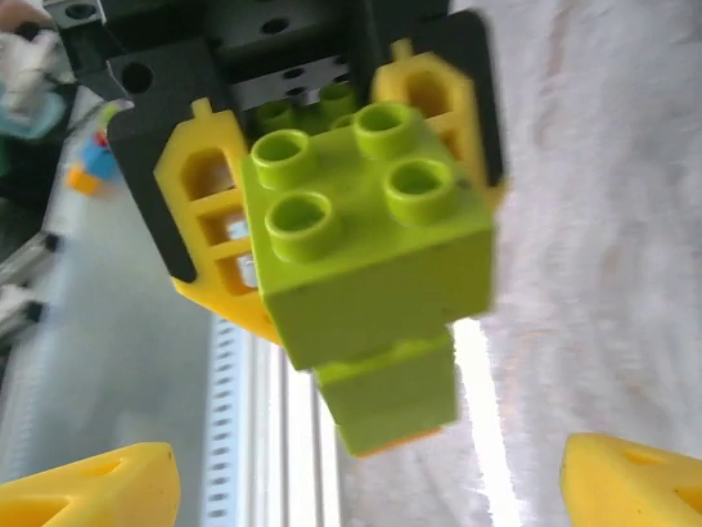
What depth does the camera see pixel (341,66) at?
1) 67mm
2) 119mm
2
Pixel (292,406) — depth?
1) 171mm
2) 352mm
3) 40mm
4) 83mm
2
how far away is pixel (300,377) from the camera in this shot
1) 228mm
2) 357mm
2
